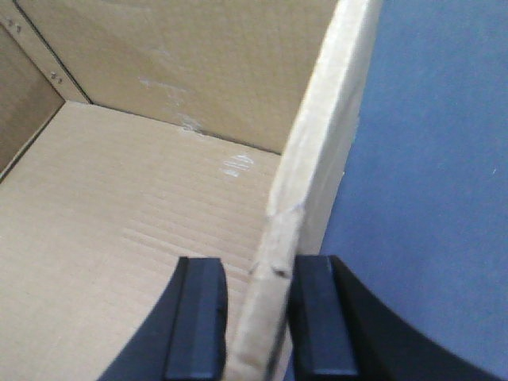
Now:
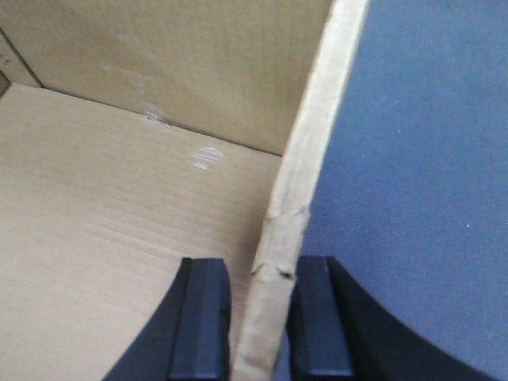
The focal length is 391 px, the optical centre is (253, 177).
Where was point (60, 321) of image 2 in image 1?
[96, 320]
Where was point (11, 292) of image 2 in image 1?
[54, 293]
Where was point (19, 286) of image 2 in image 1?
[61, 288]
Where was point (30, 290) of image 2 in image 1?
[70, 291]
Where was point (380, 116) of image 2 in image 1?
[413, 130]
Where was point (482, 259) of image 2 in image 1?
out of view
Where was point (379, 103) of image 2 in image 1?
[412, 117]
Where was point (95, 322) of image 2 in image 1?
[127, 322]
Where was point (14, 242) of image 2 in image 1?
[58, 248]
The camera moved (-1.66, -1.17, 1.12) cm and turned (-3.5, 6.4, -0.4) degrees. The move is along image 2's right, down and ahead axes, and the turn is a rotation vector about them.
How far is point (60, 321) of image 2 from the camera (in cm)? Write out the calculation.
Same point in image 1: (96, 320)
Lens distortion: small
Corrected for the turn = (96, 320) rotated by (3.5, -6.4, 0.4) degrees = (46, 299)
Parallax in y = 299 - 321 = -22 px
Pixels from centre = 299 - 177 = 122 px
Depth = (focal length * move down - pixels from centre * move ahead) / parallax = (391 * (-1.17) - 122 * 1.12) / (-22) = (-457.47 - 136.64) / (-22) = -594.11 / (-22) = 27.0 cm
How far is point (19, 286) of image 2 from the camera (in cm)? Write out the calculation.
Same point in image 1: (61, 288)
Lens distortion: small
Corrected for the turn = (61, 288) rotated by (3.5, -6.4, 0.4) degrees = (6, 267)
Parallax in y = 267 - 286 = -19 px
Pixels from centre = 267 - 177 = 90 px
Depth = (focal length * move down - pixels from centre * move ahead) / parallax = (391 * (-1.17) - 90 * 1.12) / (-19) = (-457.47 - 100.8) / (-19) = -558.27 / (-19) = 29.4 cm
